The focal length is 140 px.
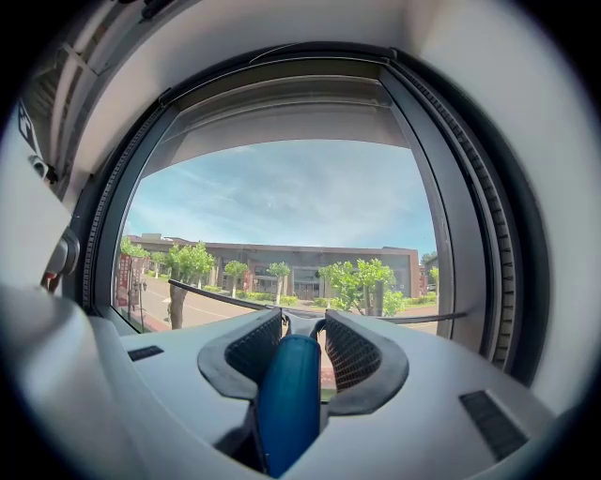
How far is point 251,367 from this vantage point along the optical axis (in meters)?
0.061

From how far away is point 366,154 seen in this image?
0.350 metres

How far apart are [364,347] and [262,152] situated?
505mm

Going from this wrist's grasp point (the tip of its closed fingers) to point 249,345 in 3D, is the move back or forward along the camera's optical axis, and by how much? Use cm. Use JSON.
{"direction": "back", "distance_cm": 4.7}

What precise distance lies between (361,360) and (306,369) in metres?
0.032

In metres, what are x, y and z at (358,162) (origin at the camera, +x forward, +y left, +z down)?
(0.354, -0.153, -0.219)

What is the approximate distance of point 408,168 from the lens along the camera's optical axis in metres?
0.327

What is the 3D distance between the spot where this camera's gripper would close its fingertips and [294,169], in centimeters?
38.1

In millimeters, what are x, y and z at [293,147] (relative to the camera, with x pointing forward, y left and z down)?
(384, 31, -281)

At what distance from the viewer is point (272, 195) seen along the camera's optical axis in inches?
15.48

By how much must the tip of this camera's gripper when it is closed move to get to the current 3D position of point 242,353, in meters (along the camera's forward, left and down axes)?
(-0.051, 0.023, 0.002)

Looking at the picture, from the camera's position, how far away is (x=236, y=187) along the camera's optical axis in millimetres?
410

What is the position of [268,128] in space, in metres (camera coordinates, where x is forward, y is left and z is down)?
(0.395, 0.119, -0.373)

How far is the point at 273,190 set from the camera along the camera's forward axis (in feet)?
1.289

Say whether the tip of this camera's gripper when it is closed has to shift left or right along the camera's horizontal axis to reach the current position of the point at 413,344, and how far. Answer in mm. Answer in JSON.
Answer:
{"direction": "right", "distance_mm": 54}

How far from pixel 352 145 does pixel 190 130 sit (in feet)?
2.557

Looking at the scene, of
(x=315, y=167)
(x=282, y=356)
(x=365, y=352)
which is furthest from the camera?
(x=315, y=167)

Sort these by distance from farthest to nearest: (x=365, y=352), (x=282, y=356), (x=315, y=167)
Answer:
(x=315, y=167), (x=282, y=356), (x=365, y=352)

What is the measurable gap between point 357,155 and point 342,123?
117 millimetres

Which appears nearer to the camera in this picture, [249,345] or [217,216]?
[249,345]

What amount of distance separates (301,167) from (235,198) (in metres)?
0.225

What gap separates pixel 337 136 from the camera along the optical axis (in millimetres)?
351

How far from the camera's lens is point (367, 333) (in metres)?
0.058

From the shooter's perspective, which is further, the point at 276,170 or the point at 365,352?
the point at 276,170

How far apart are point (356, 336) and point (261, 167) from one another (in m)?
0.461

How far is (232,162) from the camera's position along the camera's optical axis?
420mm

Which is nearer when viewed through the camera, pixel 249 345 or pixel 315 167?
pixel 249 345
